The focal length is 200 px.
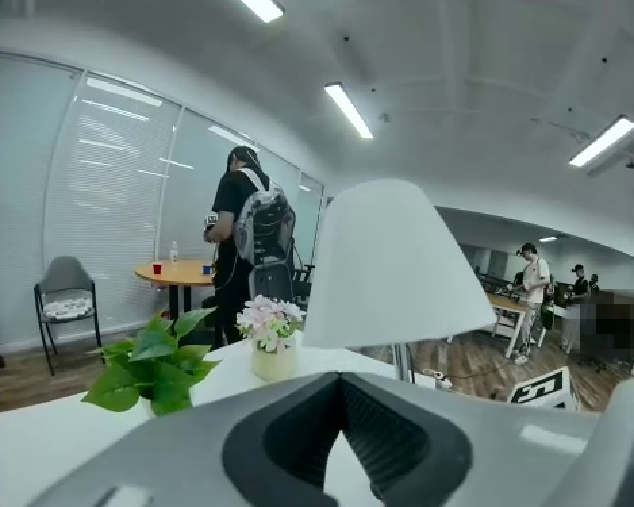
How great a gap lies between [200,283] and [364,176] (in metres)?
3.580

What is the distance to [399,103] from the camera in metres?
2.680

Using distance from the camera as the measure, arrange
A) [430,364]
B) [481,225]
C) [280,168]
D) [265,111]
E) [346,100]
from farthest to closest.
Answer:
[481,225] > [280,168] > [265,111] > [346,100] > [430,364]

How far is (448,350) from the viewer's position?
205.4 centimetres

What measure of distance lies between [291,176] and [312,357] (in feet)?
10.575

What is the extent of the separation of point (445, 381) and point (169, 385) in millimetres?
2074

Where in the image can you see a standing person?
(226, 198)

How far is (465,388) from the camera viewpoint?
1.328m

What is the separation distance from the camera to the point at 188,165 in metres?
1.966

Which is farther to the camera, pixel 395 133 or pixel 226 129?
pixel 395 133

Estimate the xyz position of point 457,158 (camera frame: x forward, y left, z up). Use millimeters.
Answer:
(2890, -2359, 1684)

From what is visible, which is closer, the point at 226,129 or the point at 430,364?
the point at 430,364

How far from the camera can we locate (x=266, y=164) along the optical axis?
2873 mm

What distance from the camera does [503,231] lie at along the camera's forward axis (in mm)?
3385

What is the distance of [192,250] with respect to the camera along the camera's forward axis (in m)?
2.159

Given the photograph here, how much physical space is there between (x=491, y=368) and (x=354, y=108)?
3.435 meters

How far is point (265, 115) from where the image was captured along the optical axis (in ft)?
8.667

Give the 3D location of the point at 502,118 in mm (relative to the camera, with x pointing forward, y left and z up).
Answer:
(2035, -2654, 2098)
